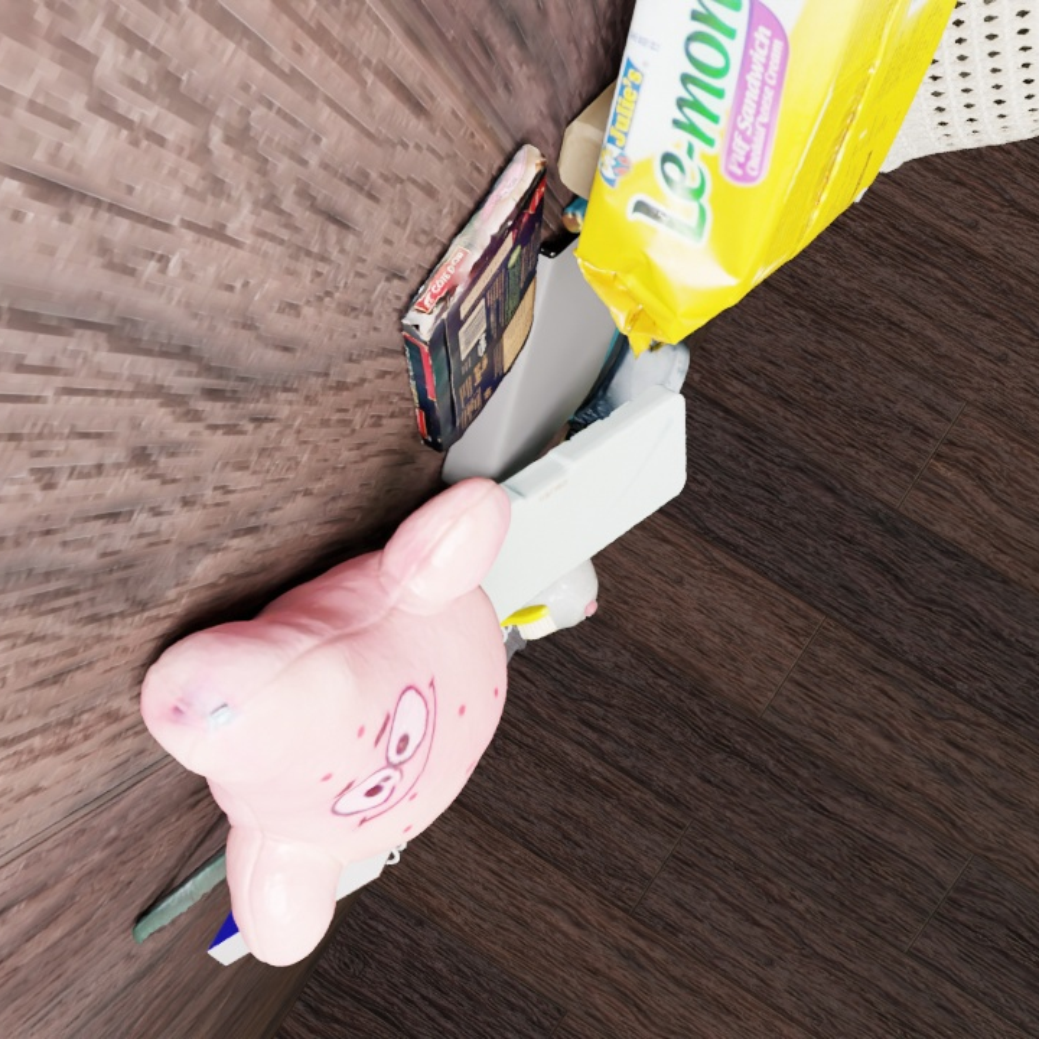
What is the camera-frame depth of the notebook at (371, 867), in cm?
73.6
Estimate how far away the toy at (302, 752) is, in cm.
48.0
